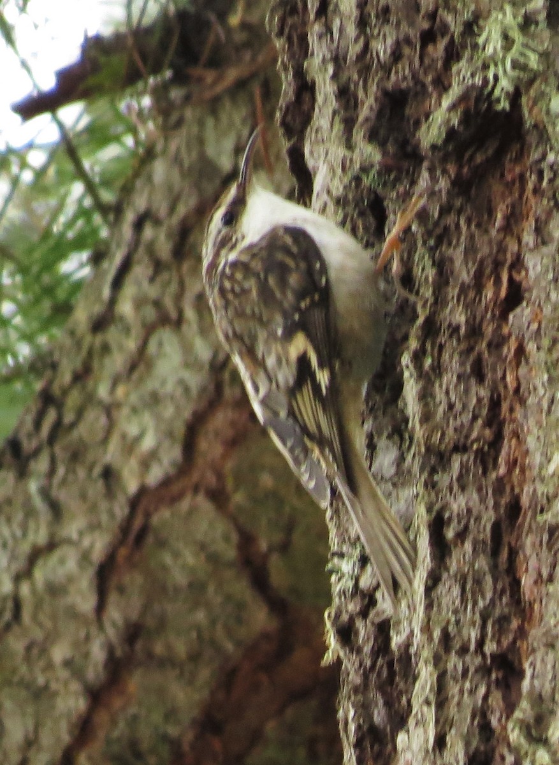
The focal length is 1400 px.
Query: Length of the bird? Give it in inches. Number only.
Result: 4.7
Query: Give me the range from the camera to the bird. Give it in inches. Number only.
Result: 13.4
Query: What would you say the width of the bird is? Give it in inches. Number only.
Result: 1.5
